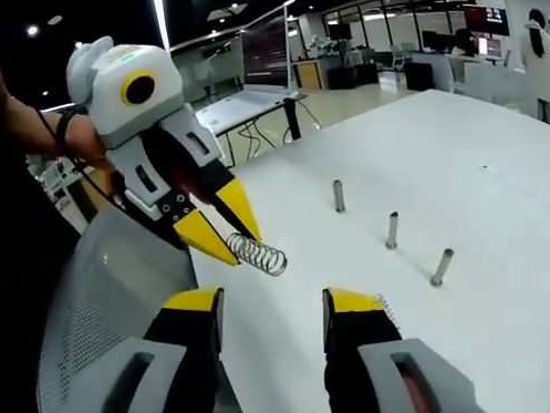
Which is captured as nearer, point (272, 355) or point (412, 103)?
point (272, 355)

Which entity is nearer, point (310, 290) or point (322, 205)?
point (310, 290)

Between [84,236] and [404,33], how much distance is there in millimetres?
6261

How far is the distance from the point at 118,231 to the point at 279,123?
3256 mm

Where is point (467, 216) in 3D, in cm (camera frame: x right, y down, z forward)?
(30.4, 2.3, 27.8)

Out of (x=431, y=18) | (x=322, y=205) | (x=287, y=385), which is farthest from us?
(x=431, y=18)

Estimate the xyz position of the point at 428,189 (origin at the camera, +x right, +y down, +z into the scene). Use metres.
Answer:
(0.275, -0.024, 0.354)

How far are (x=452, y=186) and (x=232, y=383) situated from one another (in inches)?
17.80

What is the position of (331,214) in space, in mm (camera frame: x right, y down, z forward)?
(93, 13, 381)

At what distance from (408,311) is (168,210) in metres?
0.257

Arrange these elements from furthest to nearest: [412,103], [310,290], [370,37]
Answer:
[370,37] → [412,103] → [310,290]

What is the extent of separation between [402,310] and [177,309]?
23.7 cm

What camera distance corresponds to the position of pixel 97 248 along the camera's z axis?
23.3cm

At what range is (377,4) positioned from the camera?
11.999 feet

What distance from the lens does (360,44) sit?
4.497m

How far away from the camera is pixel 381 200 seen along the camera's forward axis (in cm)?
37.1

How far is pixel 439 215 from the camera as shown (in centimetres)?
30.2

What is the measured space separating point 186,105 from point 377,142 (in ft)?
1.673

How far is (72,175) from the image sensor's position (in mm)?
1540

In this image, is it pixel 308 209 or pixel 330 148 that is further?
pixel 330 148

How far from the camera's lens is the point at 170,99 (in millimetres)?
151

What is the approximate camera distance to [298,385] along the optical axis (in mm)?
184

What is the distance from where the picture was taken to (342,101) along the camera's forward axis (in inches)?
143.55
